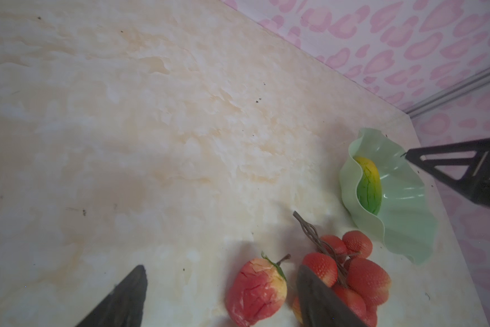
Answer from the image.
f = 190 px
Q1. Assuming x increases rightward, does the pale mint-green wavy-rimmed bowl at (403, 224) have a smaller x-coordinate than the image's centre pixel?
A1. no

Q2. Because of the pale mint-green wavy-rimmed bowl at (403, 224), which side of the frame is the risky lane, left or right?
A2. right

